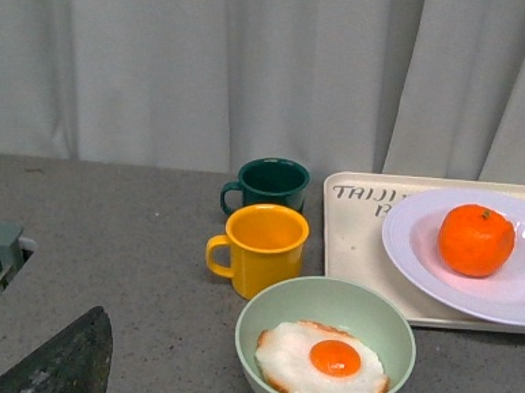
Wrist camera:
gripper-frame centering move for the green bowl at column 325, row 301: Right by 1.0 inches; down by 8.7 inches.
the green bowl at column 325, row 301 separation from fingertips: 14.5 inches.
